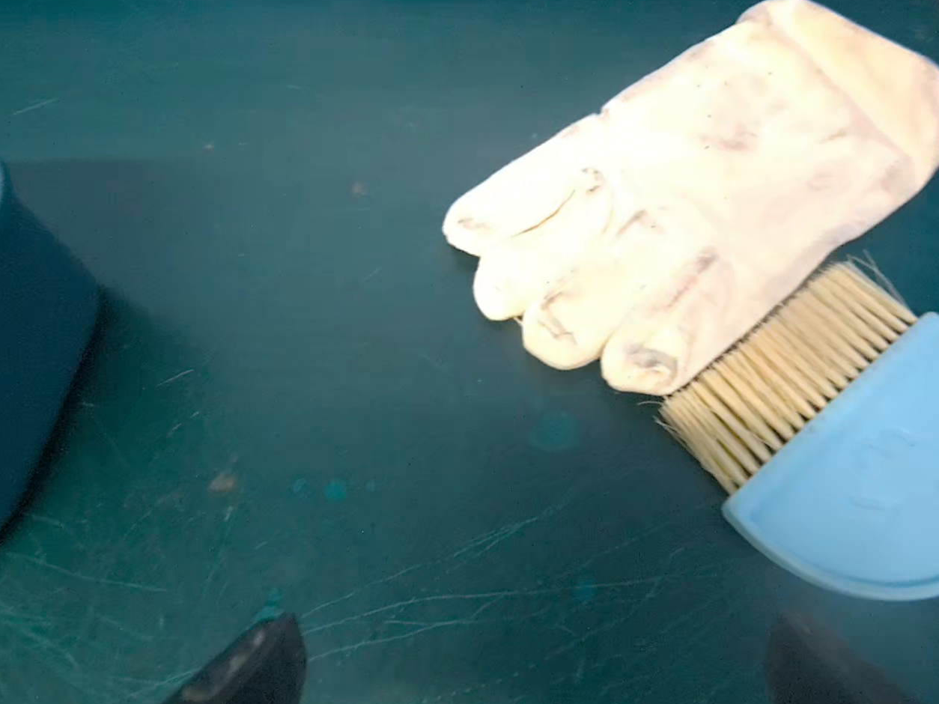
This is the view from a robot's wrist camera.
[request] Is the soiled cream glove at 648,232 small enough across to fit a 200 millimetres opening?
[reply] Yes.
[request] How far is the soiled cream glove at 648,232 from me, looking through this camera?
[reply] That's 23.7 centimetres.
